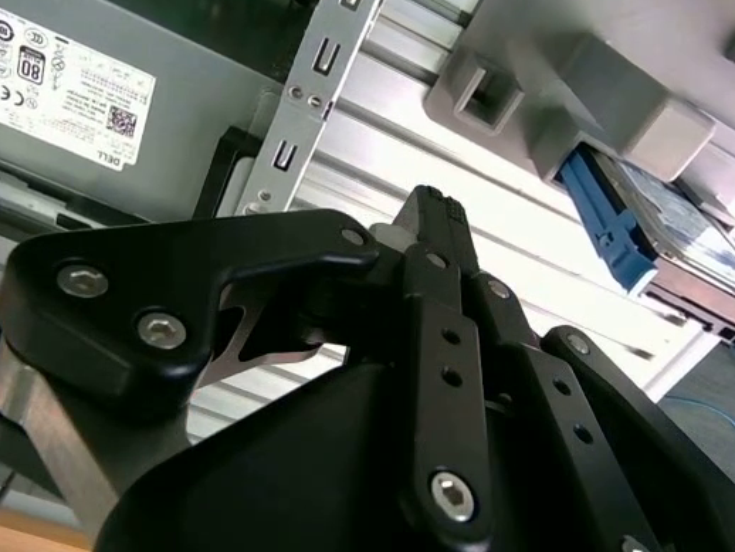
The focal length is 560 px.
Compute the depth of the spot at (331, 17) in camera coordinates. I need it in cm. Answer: 17
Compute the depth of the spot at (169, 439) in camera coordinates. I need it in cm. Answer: 7
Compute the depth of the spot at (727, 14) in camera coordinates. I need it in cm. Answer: 30
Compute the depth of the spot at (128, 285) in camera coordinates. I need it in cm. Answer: 8
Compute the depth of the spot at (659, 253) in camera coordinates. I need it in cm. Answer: 23
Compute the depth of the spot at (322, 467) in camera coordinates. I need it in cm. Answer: 7
